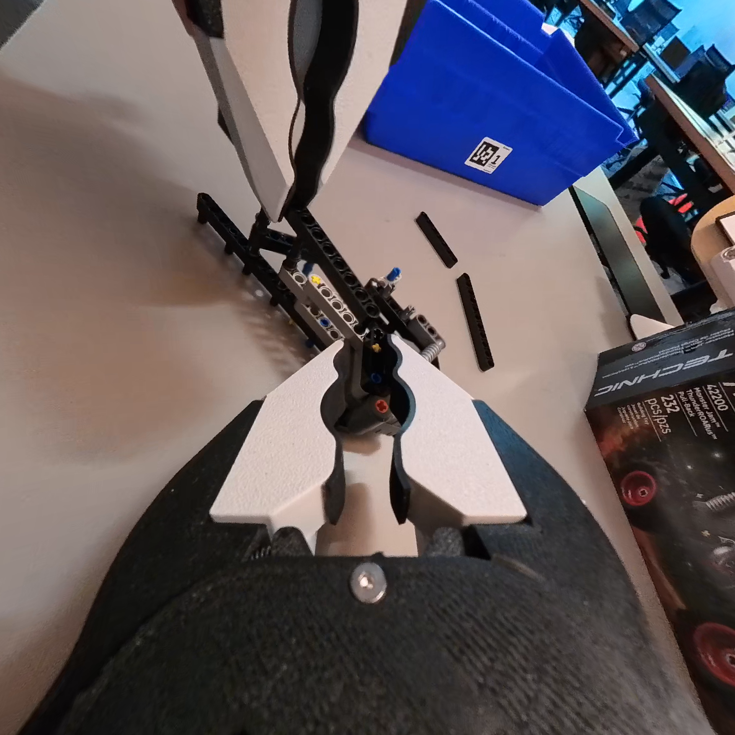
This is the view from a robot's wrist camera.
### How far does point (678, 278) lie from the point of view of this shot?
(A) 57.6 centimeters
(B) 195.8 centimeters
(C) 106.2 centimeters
B

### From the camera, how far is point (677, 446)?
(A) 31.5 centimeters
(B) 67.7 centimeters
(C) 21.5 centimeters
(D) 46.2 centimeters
C

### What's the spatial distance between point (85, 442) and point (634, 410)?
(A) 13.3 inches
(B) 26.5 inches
A

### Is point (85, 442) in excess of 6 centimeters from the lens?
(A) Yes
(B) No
A

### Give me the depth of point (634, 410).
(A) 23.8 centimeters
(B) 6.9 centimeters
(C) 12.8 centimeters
A

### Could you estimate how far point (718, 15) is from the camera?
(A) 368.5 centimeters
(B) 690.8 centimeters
A

